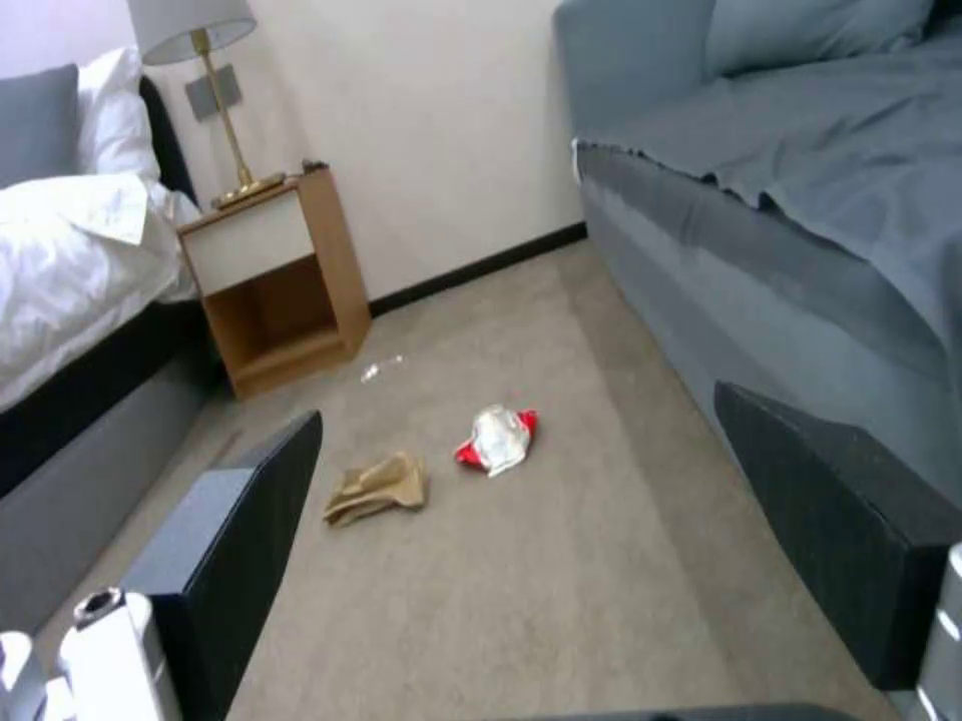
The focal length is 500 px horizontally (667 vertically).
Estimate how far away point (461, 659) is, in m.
0.57
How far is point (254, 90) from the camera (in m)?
1.64
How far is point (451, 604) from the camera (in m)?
0.65
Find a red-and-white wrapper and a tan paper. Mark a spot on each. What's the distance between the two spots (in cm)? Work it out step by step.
Red-and-white wrapper: pixel (496, 442), depth ≈ 85.4 cm
Tan paper: pixel (378, 488), depth ≈ 84.5 cm
Offset across the image ≈ 21.1 cm
Depth offset = 85.4 - 84.5 = 0.9 cm
Straight-line distance = √(offset across the image² + depth offset²) = √(21.1² + 0.9²) = 21.1 cm
